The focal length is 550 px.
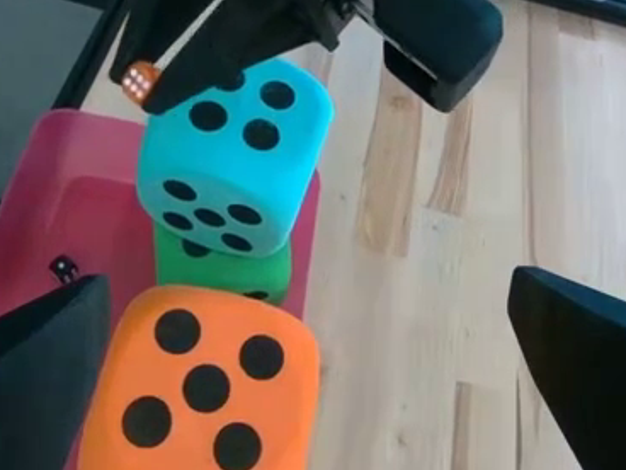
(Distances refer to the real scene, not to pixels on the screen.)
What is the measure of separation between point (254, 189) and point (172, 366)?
84mm

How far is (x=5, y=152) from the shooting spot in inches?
49.51

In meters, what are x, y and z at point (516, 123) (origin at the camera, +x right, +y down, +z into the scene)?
(0.180, -0.100, 0.503)

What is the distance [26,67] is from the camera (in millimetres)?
1374

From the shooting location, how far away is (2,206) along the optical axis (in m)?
0.307

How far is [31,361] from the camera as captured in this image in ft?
0.248

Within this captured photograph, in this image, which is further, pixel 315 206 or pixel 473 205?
pixel 473 205

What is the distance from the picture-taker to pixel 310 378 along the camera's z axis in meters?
0.212

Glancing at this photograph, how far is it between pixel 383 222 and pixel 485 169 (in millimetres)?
109

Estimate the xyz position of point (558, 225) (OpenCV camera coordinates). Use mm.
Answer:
(198, -8, 464)

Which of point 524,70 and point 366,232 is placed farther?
point 524,70

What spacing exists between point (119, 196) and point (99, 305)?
0.312 meters

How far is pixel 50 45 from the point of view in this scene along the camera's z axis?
1419 mm

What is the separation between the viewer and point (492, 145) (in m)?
0.487

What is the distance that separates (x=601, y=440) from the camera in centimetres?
8.9

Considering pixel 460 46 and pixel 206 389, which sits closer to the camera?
pixel 460 46

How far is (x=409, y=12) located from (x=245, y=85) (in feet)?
0.372

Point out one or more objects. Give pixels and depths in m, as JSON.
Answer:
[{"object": "pink mat", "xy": [79, 246], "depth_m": 0.370}, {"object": "teal die", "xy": [235, 154], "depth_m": 0.242}, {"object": "orange die", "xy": [199, 392], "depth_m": 0.197}, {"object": "green die", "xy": [223, 269], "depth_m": 0.304}]
